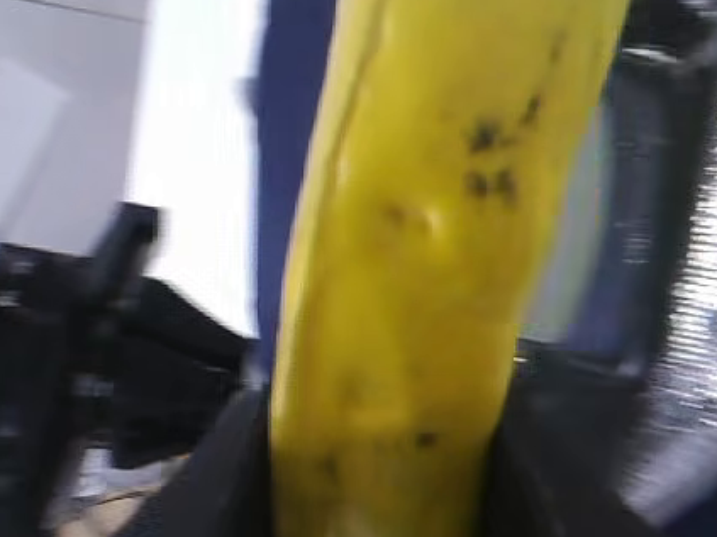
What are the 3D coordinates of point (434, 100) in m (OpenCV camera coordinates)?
(0.008, -0.017, 0.082)

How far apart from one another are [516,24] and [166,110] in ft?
2.12

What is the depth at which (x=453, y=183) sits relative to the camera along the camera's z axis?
0.08m

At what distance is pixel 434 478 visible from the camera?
0.302 ft

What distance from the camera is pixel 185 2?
0.66 metres

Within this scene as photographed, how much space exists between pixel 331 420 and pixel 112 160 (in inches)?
31.81

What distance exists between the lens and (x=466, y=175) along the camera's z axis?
85 mm

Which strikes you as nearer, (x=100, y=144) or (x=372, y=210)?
(x=372, y=210)

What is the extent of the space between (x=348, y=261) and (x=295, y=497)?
0.03 m

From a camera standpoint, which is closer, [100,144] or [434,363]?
[434,363]

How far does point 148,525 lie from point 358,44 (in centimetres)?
5.2

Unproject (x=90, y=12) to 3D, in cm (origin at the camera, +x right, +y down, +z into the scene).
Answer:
(-26.0, -24.9, 82.2)

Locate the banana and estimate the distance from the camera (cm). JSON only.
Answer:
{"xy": [444, 231], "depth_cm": 8.5}

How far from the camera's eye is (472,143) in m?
0.08

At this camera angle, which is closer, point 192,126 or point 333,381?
point 333,381

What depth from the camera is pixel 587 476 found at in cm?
9.1

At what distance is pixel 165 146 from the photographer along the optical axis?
2.287 feet

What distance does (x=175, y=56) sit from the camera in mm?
679
